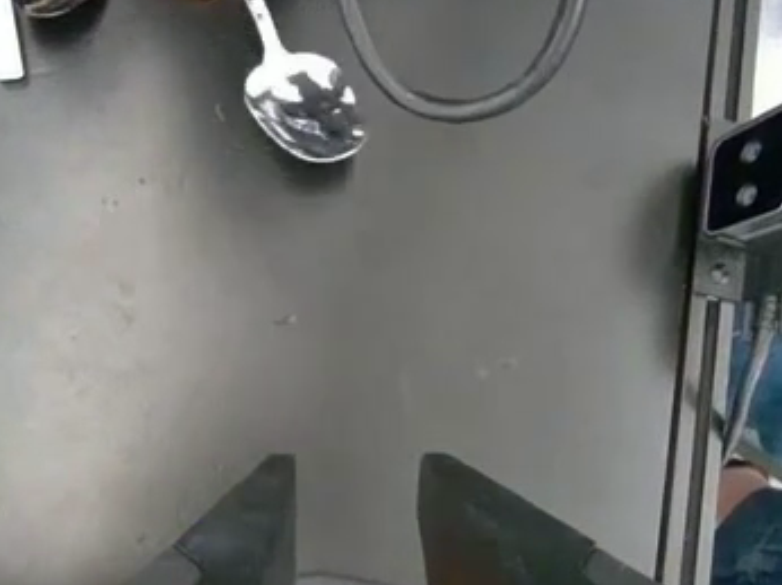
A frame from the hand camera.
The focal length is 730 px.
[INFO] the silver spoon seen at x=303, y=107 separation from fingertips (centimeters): 21
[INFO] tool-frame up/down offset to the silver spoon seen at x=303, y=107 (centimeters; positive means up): 5
